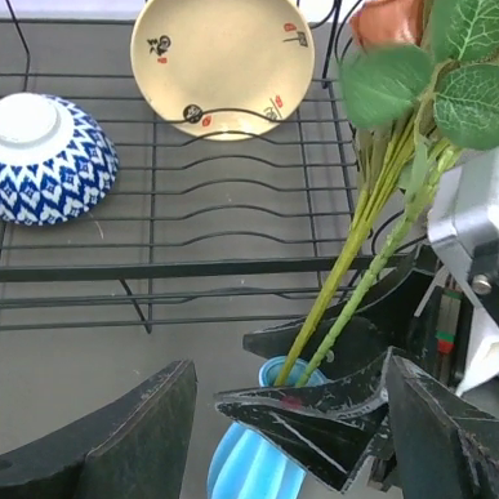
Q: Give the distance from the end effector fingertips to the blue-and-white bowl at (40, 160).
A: 12.3 in.
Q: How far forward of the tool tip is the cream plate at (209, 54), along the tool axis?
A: 14.0 in.
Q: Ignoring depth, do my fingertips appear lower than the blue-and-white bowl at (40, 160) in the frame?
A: Yes.
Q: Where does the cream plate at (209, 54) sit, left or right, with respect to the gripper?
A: Left.
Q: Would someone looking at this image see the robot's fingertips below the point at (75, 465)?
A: No.
